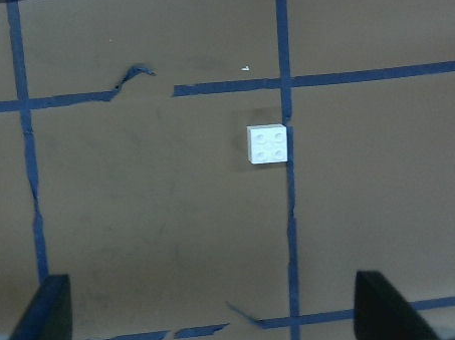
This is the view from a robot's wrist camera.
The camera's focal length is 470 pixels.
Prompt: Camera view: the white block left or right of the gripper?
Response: right

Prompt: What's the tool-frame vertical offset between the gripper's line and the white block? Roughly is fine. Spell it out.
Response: up: one centimetre

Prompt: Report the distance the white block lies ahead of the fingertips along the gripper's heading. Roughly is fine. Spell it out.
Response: twenty-six centimetres

